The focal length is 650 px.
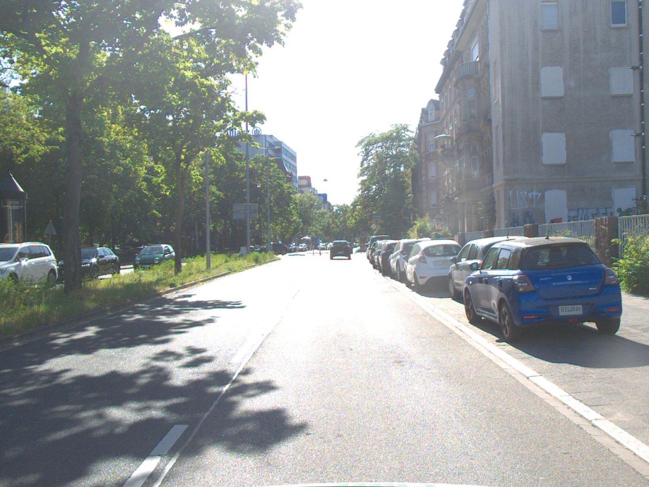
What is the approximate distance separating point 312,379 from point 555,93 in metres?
34.1

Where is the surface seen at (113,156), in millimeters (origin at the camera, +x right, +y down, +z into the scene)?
(-16419, -6509, 51708)

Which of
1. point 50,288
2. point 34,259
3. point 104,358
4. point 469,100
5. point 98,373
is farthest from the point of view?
point 469,100

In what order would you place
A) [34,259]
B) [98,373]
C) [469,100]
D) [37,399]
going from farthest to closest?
[469,100] > [34,259] > [98,373] > [37,399]

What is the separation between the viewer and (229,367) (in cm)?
797

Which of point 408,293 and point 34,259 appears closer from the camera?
point 408,293

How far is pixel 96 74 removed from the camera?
14.6 meters

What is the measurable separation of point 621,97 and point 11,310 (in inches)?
1377

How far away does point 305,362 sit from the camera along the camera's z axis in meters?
8.19

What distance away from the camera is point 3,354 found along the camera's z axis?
29.2 feet

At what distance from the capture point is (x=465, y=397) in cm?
639

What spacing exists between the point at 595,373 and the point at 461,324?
4.63 meters

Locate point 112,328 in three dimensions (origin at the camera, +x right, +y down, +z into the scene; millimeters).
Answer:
(-3620, 1391, 11350)

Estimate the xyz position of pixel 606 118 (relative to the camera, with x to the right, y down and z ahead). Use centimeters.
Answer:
(1613, -680, 3689)

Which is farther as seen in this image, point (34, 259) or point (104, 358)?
point (34, 259)

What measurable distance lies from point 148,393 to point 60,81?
1013 centimetres

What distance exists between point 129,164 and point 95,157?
2.69m

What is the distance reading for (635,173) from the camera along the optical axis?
121 feet

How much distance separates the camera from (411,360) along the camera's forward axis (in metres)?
8.27

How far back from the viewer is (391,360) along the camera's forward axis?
27.3 ft

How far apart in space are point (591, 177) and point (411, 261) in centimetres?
2042

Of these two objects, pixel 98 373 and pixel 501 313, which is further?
pixel 501 313

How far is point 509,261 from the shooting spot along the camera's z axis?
1026 cm
